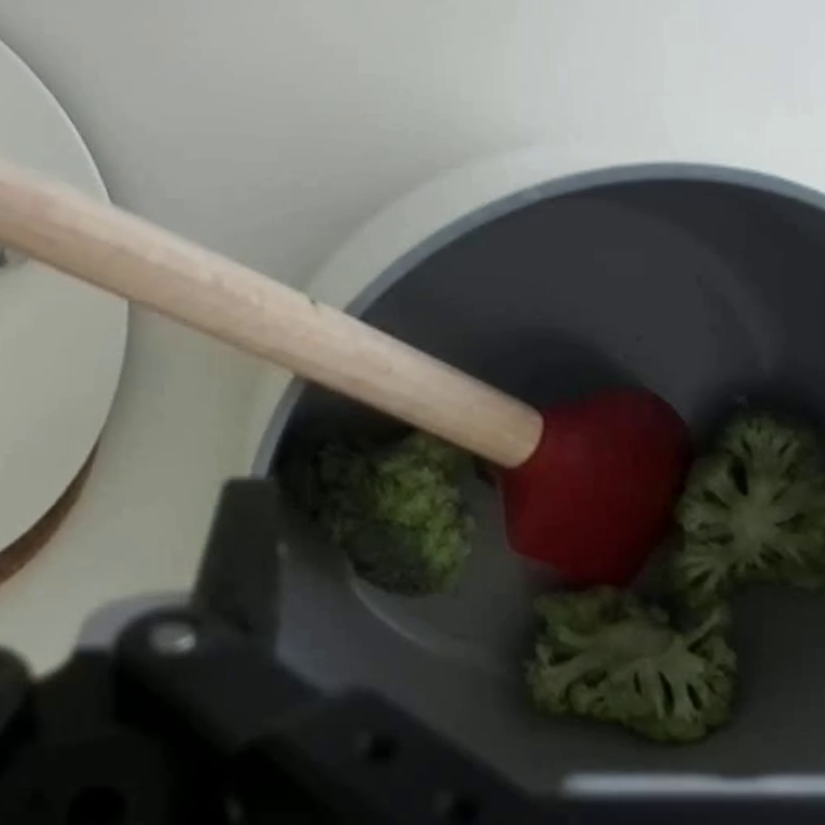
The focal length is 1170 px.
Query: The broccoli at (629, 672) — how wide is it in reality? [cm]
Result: 4.3 cm
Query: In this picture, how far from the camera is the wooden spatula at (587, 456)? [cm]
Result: 33.7 cm
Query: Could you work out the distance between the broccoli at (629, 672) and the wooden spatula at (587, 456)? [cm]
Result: 8.9 cm
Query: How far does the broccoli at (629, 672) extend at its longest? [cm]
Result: 6.5 cm
